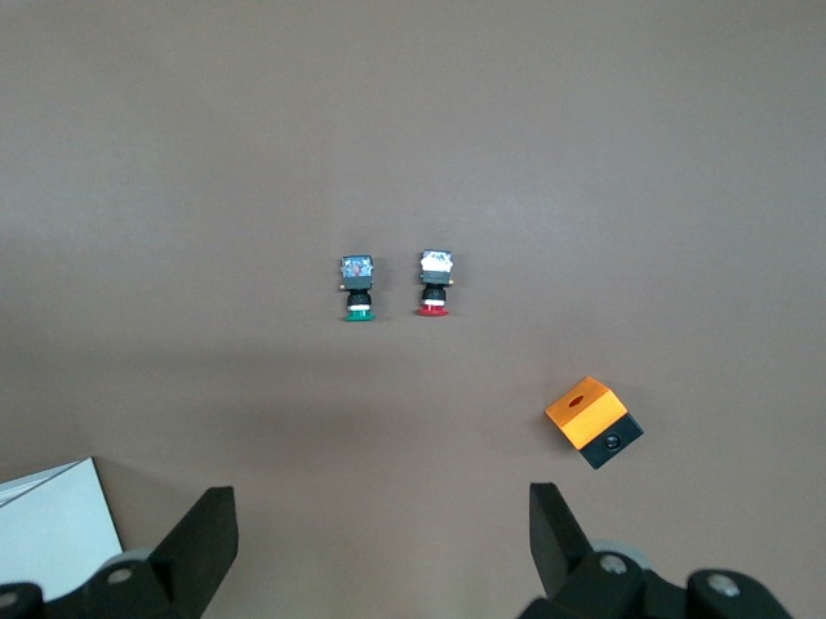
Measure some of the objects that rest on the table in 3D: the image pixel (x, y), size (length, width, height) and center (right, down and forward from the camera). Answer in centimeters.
1. orange and black box: [590, 414], [7.3, 7.2, 7.8], [21.0, 12.9, 59.4] cm

